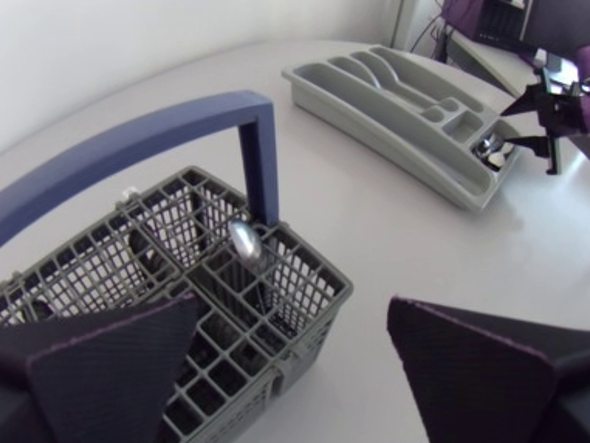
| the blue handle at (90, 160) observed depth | 10 cm. |
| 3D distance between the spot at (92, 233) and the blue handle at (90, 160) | 12 cm. |
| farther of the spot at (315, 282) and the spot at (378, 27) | The spot at (378, 27). |
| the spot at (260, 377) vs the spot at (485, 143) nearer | The spot at (260, 377). |
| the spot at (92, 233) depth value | 20 cm. |
